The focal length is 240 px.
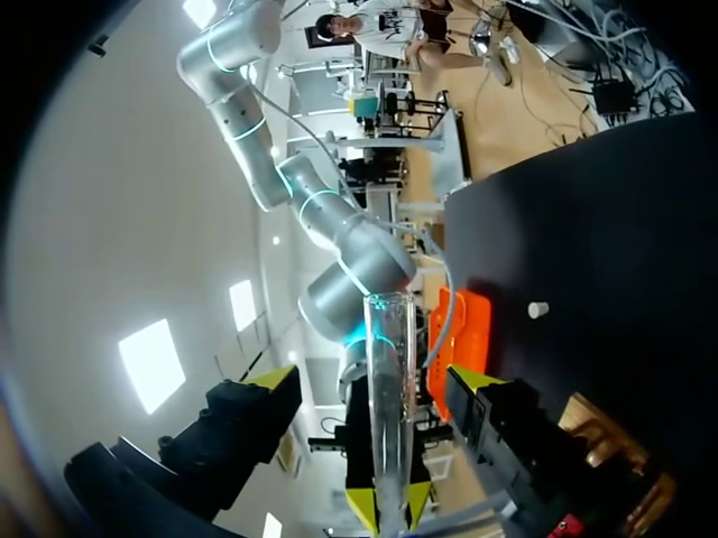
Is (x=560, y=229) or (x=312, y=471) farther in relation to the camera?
(x=312, y=471)

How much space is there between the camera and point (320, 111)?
4569 mm

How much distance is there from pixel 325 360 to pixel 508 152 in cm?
562.5

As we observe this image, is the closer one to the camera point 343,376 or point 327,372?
point 343,376

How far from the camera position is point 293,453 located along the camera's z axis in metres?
3.54

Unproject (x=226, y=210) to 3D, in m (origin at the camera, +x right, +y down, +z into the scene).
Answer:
(-1.850, -0.903, 2.538)

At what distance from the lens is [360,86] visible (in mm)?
3108

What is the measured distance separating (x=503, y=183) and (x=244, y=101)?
0.50 metres

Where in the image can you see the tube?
[389, 392]

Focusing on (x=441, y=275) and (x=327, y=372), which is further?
(x=327, y=372)

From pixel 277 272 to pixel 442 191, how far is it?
3280 mm

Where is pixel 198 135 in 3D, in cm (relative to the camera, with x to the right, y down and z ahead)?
(-185.8, -156.8, 168.0)

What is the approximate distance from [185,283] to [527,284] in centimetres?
246.2

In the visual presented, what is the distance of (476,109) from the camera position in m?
1.43

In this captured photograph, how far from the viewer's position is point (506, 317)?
373mm

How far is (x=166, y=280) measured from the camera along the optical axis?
1.47 meters

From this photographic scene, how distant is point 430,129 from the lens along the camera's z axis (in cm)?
242.7

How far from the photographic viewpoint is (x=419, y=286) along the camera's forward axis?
12.162 feet
